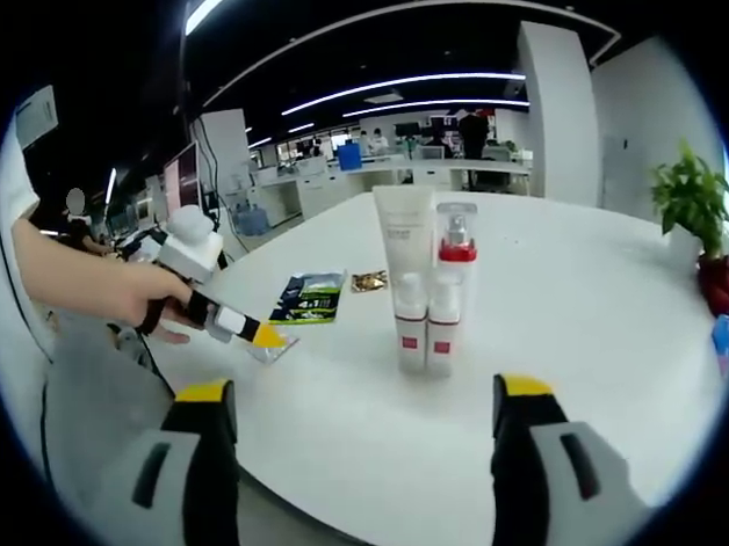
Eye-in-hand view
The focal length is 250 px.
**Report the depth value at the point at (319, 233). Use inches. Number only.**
28

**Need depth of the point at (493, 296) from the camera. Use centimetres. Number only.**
34

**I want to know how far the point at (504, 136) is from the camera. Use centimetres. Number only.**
425

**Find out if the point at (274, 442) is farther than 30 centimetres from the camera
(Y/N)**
N

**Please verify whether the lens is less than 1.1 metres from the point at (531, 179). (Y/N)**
N

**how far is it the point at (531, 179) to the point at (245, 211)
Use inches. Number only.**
158

